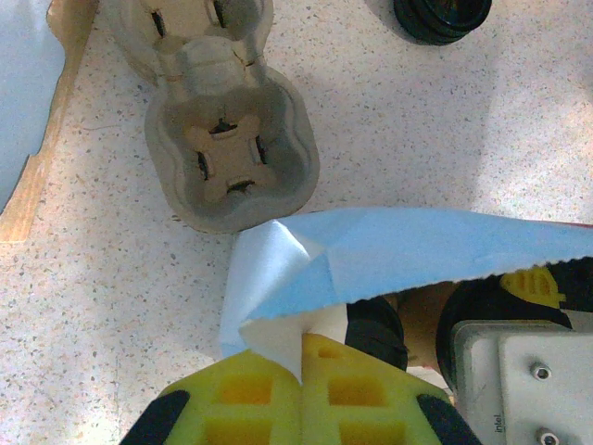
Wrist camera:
- Euclidean the spot at pixel (335, 119)–the spot at pixel (529, 46) (millimeters): 248
- more distant: the spot at pixel (31, 241) or the spot at pixel (291, 41): spot at pixel (291, 41)
- the spot at pixel (111, 197) z distance from camera (millimeters): 286
- the spot at pixel (529, 46) z-depth (millimeters): 394
